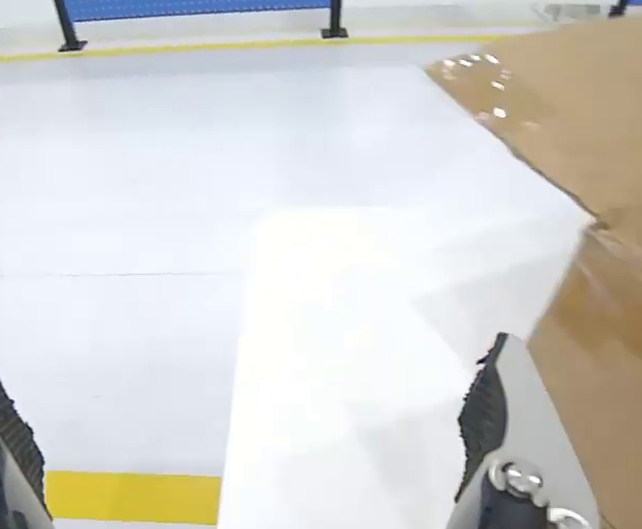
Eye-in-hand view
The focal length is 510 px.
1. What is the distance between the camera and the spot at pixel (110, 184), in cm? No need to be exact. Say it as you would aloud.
one hundred seventy-two centimetres
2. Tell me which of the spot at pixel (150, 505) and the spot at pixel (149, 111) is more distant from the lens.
the spot at pixel (149, 111)
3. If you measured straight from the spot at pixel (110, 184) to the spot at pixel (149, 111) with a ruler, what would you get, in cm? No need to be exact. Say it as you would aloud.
fifty-five centimetres
